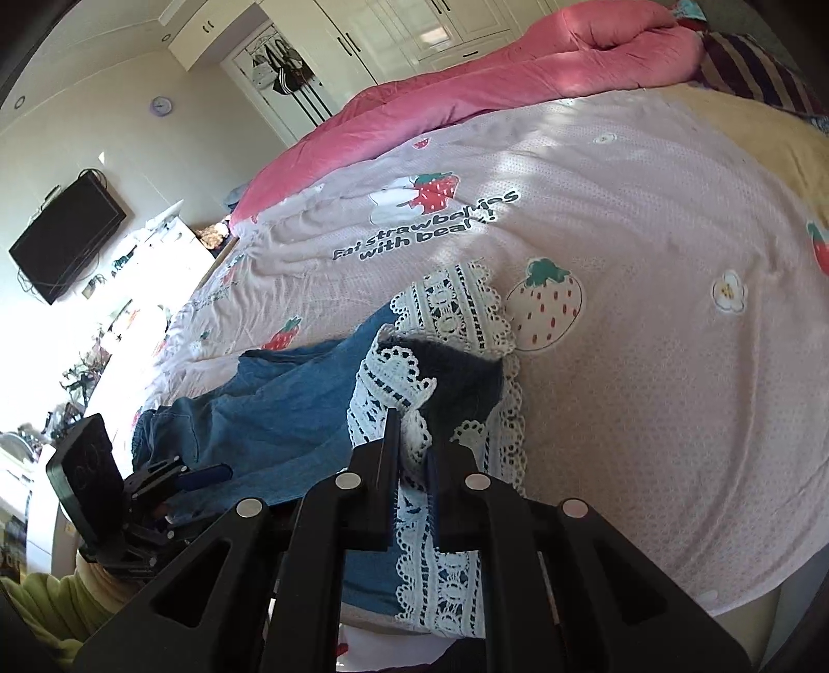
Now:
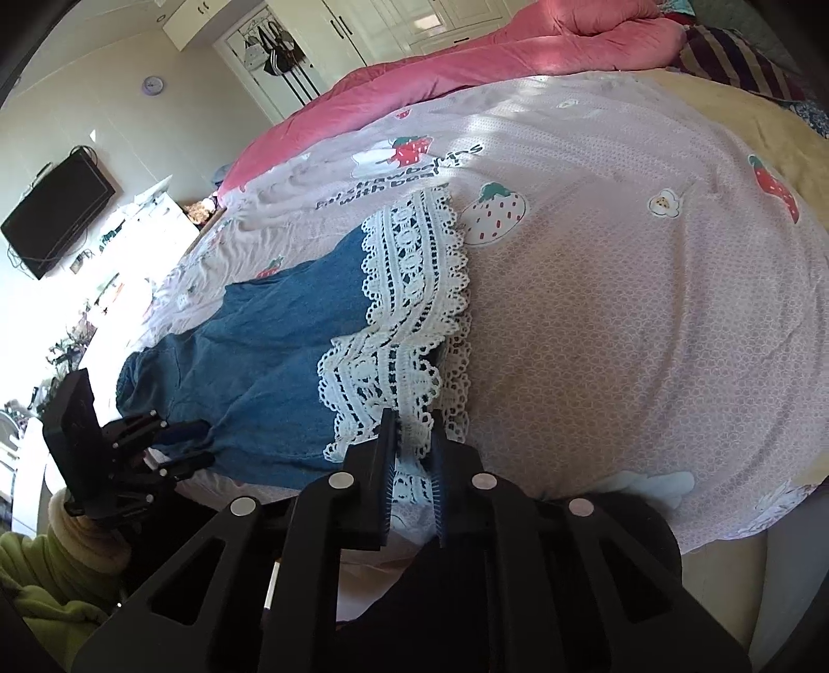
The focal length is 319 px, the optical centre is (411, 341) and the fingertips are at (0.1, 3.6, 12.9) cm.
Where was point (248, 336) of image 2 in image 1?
[270, 423]
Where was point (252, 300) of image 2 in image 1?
[270, 382]
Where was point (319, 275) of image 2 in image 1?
[347, 367]
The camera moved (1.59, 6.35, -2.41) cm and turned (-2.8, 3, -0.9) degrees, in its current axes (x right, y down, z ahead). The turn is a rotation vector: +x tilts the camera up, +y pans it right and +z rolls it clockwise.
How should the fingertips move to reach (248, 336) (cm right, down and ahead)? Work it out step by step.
Same point in image 1: (270, 423)
Lens distortion: too large to triangulate
Estimated depth ≈ 26.5 cm
Right of the camera ≈ -15.0 cm
Down from the camera ≈ -0.4 cm
From the fingertips = (right, down, depth) - fingertips = (-15.0, -0.4, 26.5) - (0.1, 3.6, 12.9) = (-15.1, -4.0, 13.6) cm
Between the fingers? no
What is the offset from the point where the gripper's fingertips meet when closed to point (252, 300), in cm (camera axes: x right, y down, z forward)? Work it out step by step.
Same point in image 1: (270, 382)
Lens distortion: too large to triangulate
Estimated depth ≈ 29.1 cm
Right of the camera ≈ -16.1 cm
Down from the camera ≈ -4.2 cm
From the fingertips = (right, down, depth) - fingertips = (-16.1, -4.2, 29.1) - (0.1, 3.6, 12.9) = (-16.2, -7.8, 16.2) cm
Between the fingers? no
